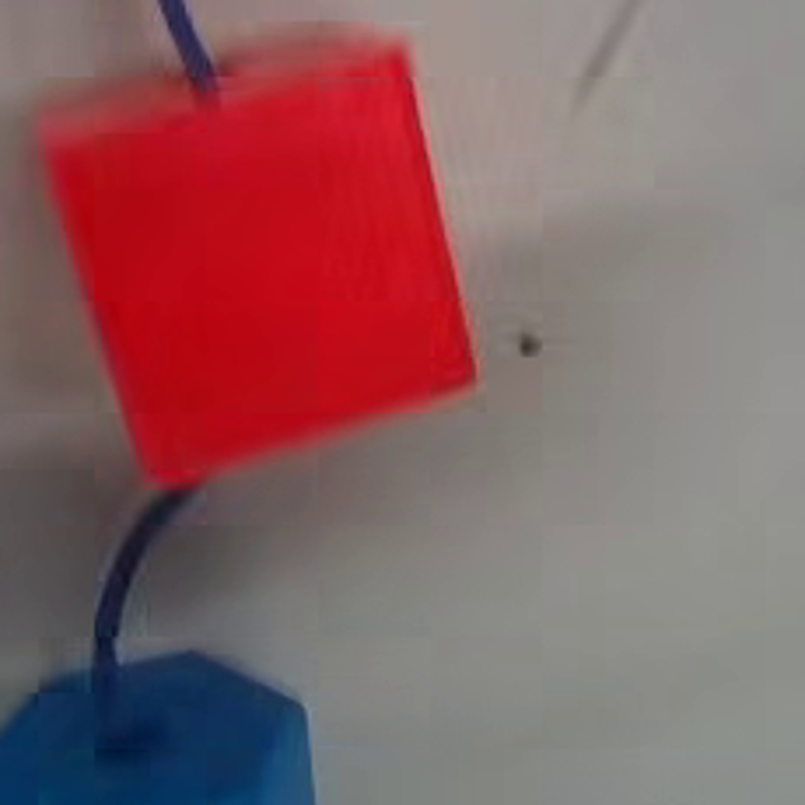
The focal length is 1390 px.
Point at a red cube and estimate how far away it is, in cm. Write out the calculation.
Pixel: (253, 225)
Edges: (220, 82), (306, 439)
Apparent size = sqrt((306 - 220)^2 + (439 - 82)^2) = 367 px
Physical size: about 2.8 cm
Distance = focal length * physical size / apparent size = 1390 * 2.8 / 367 = 10.6 cm
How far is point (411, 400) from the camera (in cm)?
11.0
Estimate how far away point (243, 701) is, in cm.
12.6
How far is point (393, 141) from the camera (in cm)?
10.5
